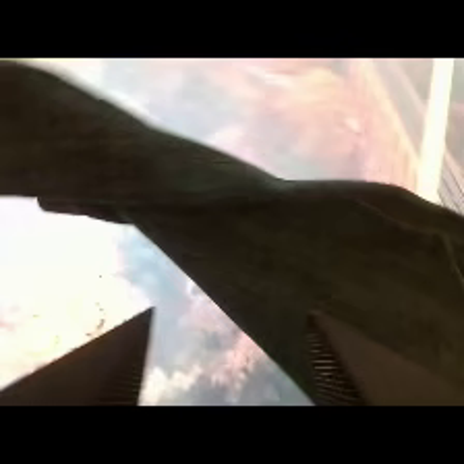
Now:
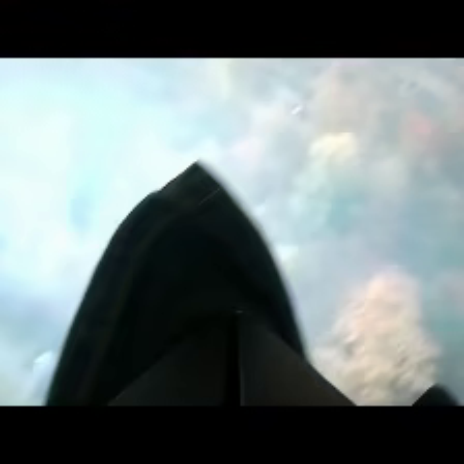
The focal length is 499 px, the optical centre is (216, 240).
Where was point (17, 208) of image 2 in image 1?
out of view
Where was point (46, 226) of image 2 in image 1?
out of view
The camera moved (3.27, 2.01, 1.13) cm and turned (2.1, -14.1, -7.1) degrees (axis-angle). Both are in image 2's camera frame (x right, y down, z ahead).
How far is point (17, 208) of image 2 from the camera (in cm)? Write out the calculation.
Same point in image 1: out of view, so can't triangulate
Depth by eye ~ 26.0 cm
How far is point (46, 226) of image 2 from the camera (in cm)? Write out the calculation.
Same point in image 1: out of view, so can't triangulate
Depth by eye ~ 26.2 cm
